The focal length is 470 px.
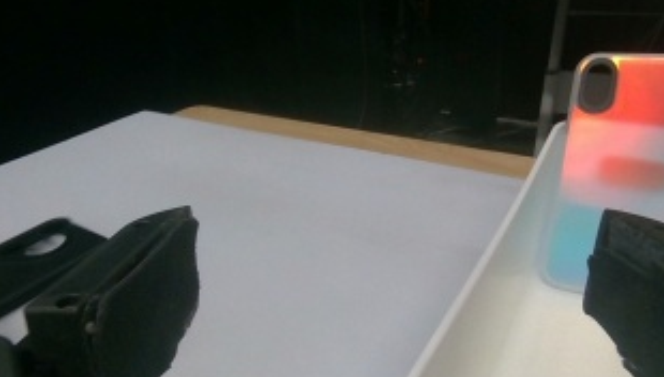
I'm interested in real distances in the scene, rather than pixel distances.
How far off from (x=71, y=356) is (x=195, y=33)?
167.3 cm

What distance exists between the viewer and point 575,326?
0.867ft

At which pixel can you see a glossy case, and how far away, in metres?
[635,163], 0.269 metres

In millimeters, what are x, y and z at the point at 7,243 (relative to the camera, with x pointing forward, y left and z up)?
(368, 256, -43)

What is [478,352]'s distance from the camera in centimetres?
19.1

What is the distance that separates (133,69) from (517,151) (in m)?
1.429

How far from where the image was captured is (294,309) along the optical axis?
0.974ft

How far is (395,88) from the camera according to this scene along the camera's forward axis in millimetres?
1830

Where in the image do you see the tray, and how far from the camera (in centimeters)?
(446,358), 14.8 centimeters

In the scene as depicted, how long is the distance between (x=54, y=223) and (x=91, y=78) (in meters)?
1.029

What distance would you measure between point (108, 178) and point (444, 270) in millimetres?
364

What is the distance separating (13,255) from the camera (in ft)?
1.177

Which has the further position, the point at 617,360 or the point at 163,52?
the point at 163,52

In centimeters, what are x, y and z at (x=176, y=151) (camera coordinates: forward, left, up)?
(55.3, 18.2, 4.4)

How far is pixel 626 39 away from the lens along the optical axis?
164.5 cm

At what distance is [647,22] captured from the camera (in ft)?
5.243

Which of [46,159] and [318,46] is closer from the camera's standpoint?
[46,159]

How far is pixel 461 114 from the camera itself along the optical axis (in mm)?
1939

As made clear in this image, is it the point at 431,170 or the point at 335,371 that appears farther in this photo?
the point at 431,170
